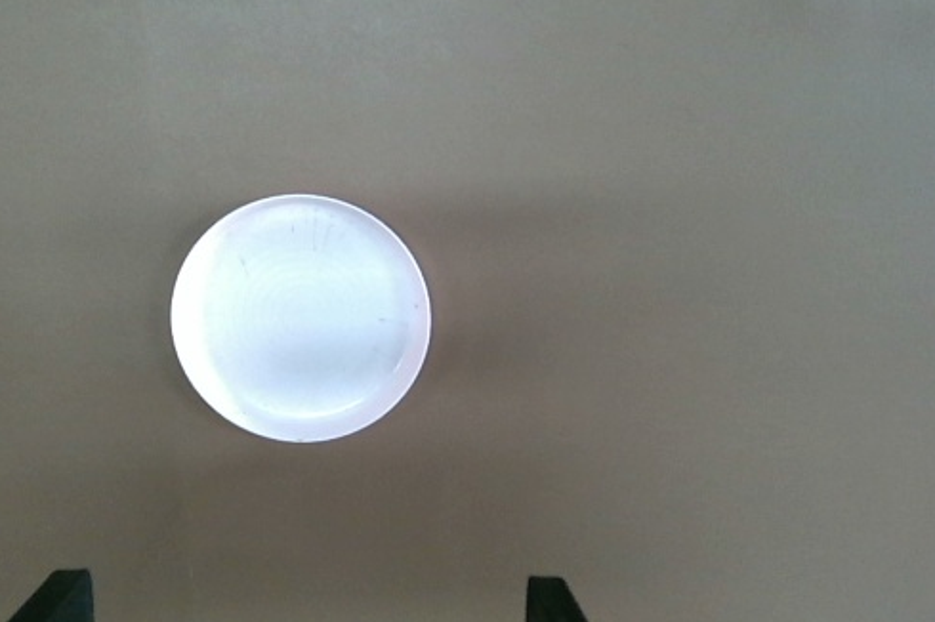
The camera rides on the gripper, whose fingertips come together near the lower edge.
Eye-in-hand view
Input: What's the distance from the claw tips to the plate near <298, 306> in centimeters? Tell me briefly.
Output: Approximately 38.8 centimetres.
